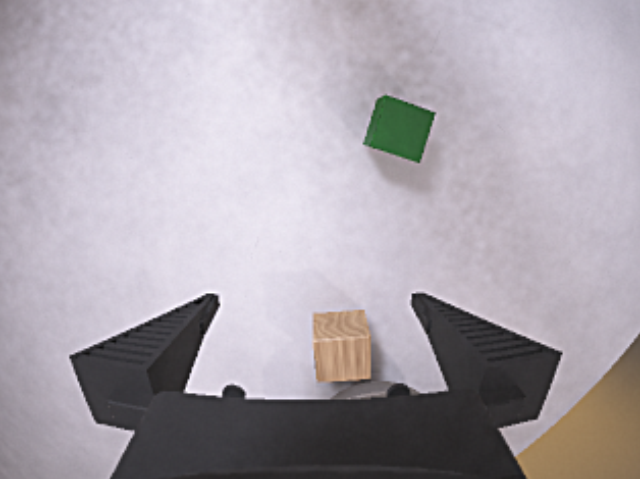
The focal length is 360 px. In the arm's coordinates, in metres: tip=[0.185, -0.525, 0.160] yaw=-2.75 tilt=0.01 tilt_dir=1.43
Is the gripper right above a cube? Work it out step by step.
Cube: at (341, 345)
Going straight down, the gripper lands at: (315, 227)
Gap right in the picture ≈ 0.017 m
Gap up in the picture ≈ -0.067 m
Picture right, in the arm's axes = (cos(yaw), sin(yaw)) = (cos(-2.75), sin(-2.75)) = (-0.924, -0.382)
Picture up, in the arm's axes = (-sin(yaw), cos(yaw)) = (0.382, -0.924)
Move = gap right × picture right + gap up × picture up = 0.017 × (-0.924, -0.382) + (-0.067) × (0.382, -0.924) = (-0.041, 0.055) m
Target = tip + move = (0.185, -0.525) + (-0.041, 0.055) = (0.144, -0.470) m
Length of the move = √((-0.041)² + 0.055²) = 0.069 m
Lined up (within 0.02 m)? 0.069 ≥ 0.02, so no
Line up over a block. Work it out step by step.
Block: at (400, 129)
Going straight down, the gripper lands at: (315, 227)
Gap right in the picture ≈ 0.047 m
Gap up in the picture ≈ 0.065 m
Picture right, in the arm's axes = (cos(yaw), sin(yaw)) = (cos(-2.75), sin(-2.75)) = (-0.924, -0.382)
Picture up, in the arm's axes = (-sin(yaw), cos(yaw)) = (0.382, -0.924)
Move = gap right × picture right + gap up × picture up = 0.047 × (-0.924, -0.382) + 0.065 × (0.382, -0.924) = (-0.019, -0.078) m
Target = tip + move = (0.185, -0.525) + (-0.019, -0.078) = (0.166, -0.603) m
Length of the move = √((-0.019)² + (-0.078)²) = 0.080 m
Lined up to begin with (within 0.02 m)? 0.080 ≥ 0.02, so no
